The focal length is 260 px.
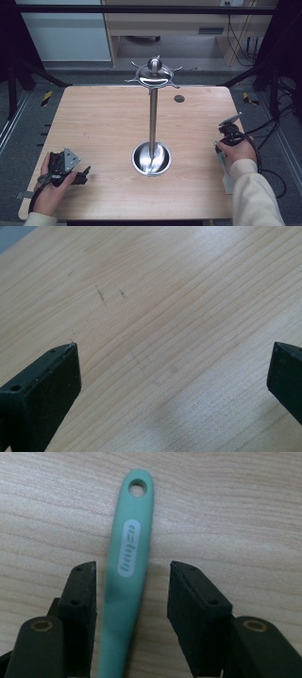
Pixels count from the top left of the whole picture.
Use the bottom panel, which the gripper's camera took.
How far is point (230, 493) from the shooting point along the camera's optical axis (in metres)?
0.13

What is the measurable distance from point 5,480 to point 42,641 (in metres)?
0.09

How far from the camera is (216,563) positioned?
0.13 metres

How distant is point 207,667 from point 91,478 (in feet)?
0.30

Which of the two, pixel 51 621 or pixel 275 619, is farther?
pixel 275 619

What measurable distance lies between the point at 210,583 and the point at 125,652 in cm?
6.0

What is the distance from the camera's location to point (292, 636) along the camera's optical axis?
0.14 m

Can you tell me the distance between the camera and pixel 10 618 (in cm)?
11.8

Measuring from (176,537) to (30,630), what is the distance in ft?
0.27

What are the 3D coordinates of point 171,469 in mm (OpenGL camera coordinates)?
(9, 44, -123)

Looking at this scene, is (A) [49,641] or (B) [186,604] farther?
(B) [186,604]

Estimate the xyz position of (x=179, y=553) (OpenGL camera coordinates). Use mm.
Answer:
(13, 5, -127)

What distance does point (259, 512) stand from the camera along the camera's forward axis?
0.13m

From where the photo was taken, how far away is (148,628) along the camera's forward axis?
12.8 cm

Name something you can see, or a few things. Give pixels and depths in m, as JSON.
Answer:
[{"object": "mint-green utensil handle", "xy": [130, 542], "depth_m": 0.117}]

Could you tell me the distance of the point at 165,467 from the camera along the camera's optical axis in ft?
0.40

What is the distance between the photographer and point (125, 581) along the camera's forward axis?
11.7 centimetres
